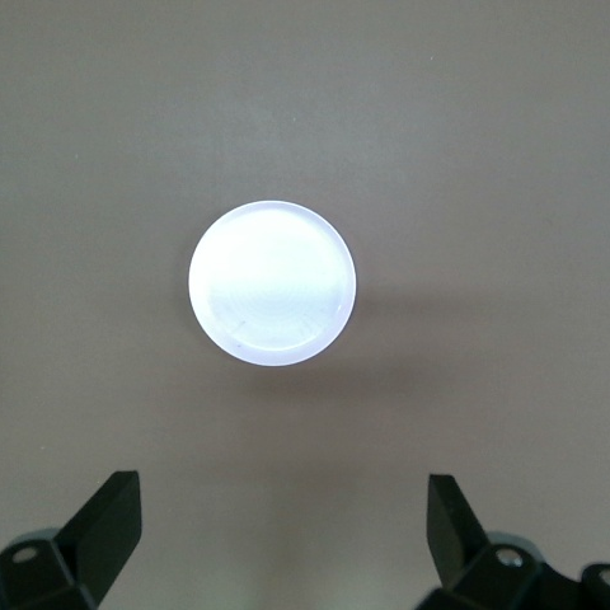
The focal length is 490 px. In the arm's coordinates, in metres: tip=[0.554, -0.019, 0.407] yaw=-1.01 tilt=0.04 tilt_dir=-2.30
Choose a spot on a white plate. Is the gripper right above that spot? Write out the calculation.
White plate: at (272, 282)
Spot straight below the gripper: (303, 303)
Error right in the image ≈ -0.035 m
Error up in the image ≈ 0.024 m
Image right, in the arm's axes = (cos(yaw), sin(yaw)) = (cos(-1.01), sin(-1.01)) = (0.532, -0.847)
Image up, in the arm's axes = (-sin(yaw), cos(yaw)) = (0.847, 0.532)
Move = error right · image right + error up · image up = -0.035 · (0.532, -0.847) + 0.024 · (0.847, 0.532) = (0.002, 0.042) m
Target = tip + move = (0.554, -0.019) + (0.002, 0.042) = (0.556, 0.023) m
Distance to move = √(0.002² + 0.042²) = 0.042 m
Lined up (within 0.02 m)? 0.042 ≥ 0.02, so no
